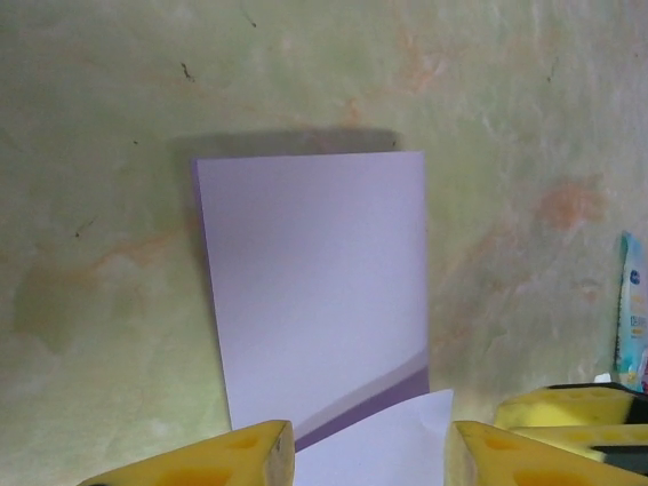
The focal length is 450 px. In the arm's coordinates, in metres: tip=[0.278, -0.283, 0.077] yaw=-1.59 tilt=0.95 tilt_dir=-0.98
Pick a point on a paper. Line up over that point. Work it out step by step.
Paper: at (321, 286)
Going straight down, the gripper lands at: (215, 366)
Gap right in the image ≈ 0.043 m
Gap up in the image ≈ 0.024 m
Image right, in the arm's axes = (cos(yaw), sin(yaw)) = (cos(-1.59), sin(-1.59)) = (-0.019, -1.000)
Image up, in the arm's axes = (-sin(yaw), cos(yaw)) = (1.000, -0.019)
Move = gap right × image right + gap up × image up = 0.043 × (-0.019, -1.000) + 0.024 × (1.000, -0.019) = (0.023, -0.043) m
New position = tip + move = (0.278, -0.283) + (0.023, -0.043) = (0.301, -0.326) m
Distance to move = √(0.023² + (-0.043)²) = 0.049 m
Lined up to begin with (within 0.02 m)? 0.049 ≥ 0.02, so no
